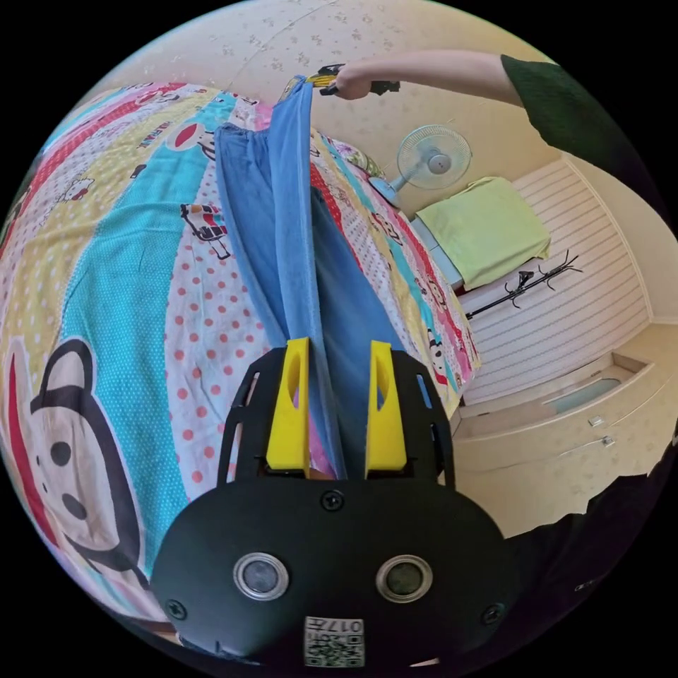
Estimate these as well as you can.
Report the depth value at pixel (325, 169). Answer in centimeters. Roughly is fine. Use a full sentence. Pixel (325, 169) lies at roughly 51 centimeters from the camera.
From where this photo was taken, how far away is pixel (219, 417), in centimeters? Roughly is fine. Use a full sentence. Pixel (219, 417) sits 13 centimeters from the camera.
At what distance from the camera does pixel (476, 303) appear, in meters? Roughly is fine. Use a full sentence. Relative to the camera, pixel (476, 303) sits at a depth of 1.68 meters.
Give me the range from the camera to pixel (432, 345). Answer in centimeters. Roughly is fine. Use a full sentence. Pixel (432, 345) has a depth from the camera of 49 centimeters.
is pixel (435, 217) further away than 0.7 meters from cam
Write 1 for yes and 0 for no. 1
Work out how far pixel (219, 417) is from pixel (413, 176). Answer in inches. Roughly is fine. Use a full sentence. The distance of pixel (219, 417) from pixel (413, 176) is about 54 inches.
